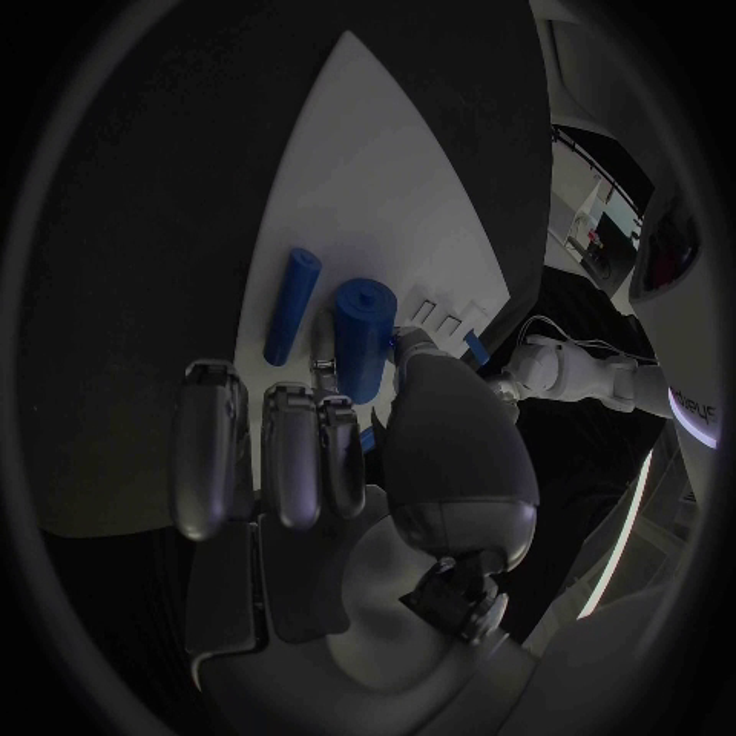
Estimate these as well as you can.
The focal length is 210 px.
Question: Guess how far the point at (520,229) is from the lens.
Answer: The point at (520,229) sits about 17.3 cm away.

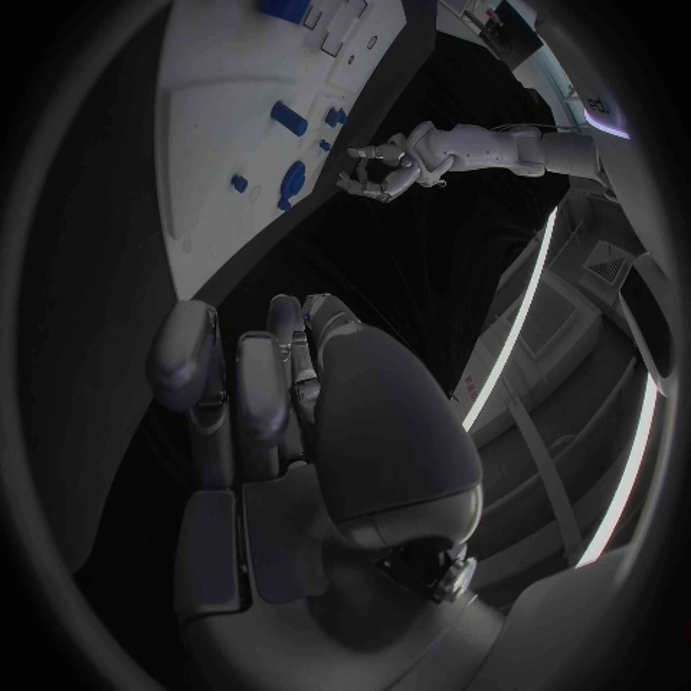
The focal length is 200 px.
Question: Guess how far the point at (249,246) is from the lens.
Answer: The point at (249,246) sits about 32.5 cm away.

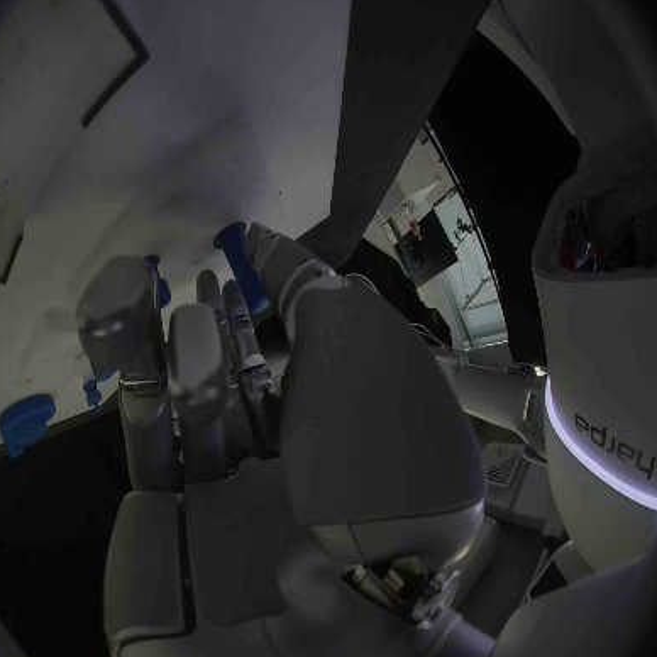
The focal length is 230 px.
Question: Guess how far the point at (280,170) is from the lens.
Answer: The point at (280,170) sits about 11.0 cm away.

